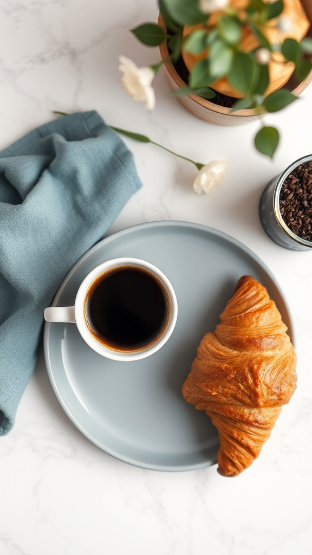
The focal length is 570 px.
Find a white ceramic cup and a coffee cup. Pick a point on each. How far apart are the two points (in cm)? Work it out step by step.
White ceramic cup: pixel (83, 317), depth ≈ 46.6 cm
Coffee cup: pixel (122, 309), depth ≈ 49.8 cm
Difference across the image ≈ 3.0 cm
Depth difference = 49.8 − 46.6 = 3.2 cm
Straight-line distance = √(difference across the image² + depth difference²) = √(3.0² + 3.2²) = 4.4 cm
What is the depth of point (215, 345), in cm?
49.2
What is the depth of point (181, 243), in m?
0.52
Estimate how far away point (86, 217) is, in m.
0.51
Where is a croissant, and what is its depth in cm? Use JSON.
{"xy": [244, 375], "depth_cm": 47.2}
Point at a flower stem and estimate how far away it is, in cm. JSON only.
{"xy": [146, 140], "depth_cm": 51.8}
